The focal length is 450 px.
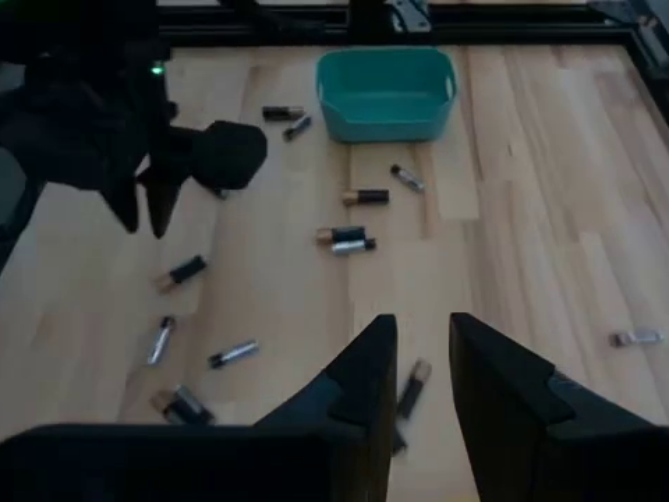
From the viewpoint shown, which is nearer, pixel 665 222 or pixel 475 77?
pixel 665 222

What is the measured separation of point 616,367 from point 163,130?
0.400 metres

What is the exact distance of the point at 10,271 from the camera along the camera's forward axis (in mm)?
457

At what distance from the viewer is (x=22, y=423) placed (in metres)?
0.374

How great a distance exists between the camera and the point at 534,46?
61.5 centimetres

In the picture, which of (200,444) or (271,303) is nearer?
(200,444)

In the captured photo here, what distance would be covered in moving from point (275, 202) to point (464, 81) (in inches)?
11.96

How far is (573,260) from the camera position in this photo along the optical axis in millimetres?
421

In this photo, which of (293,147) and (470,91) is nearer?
(293,147)

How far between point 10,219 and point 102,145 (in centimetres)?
30.6

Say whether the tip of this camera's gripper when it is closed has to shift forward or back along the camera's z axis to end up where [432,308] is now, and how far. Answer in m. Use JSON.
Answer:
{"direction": "forward", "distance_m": 0.296}

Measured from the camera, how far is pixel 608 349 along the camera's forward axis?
369mm

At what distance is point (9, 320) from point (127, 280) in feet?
0.336

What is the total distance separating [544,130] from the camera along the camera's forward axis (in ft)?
1.713

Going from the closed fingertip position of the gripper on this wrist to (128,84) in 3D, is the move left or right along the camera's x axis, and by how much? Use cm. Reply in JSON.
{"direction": "left", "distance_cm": 14.4}

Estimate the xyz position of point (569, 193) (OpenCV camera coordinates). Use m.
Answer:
(0.253, -0.062, 0.467)

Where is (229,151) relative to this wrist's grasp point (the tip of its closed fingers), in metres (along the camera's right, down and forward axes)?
(-0.088, -0.085, 0.197)

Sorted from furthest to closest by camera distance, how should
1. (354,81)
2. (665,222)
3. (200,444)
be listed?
(354,81), (665,222), (200,444)

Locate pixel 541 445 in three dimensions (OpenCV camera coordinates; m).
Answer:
(0.028, 0.026, 0.058)

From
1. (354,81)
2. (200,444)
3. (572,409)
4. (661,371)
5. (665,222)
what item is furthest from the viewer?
(354,81)

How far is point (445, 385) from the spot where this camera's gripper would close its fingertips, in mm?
281

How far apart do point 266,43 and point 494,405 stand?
0.657 meters

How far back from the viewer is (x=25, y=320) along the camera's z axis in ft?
1.396

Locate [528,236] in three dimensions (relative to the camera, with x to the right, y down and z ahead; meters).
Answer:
(0.195, -0.015, 0.440)

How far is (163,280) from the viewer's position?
43.9cm

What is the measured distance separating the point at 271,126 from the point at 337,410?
523mm

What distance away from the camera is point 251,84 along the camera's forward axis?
0.597 metres
